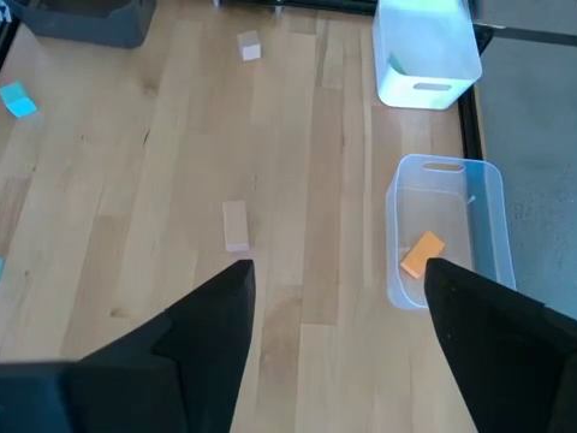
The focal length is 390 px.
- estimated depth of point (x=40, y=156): 55.5 cm
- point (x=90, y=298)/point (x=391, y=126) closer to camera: point (x=90, y=298)
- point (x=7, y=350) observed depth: 46.5 cm
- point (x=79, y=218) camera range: 52.7 cm
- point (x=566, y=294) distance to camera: 138.6 cm
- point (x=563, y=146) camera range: 160.8 cm
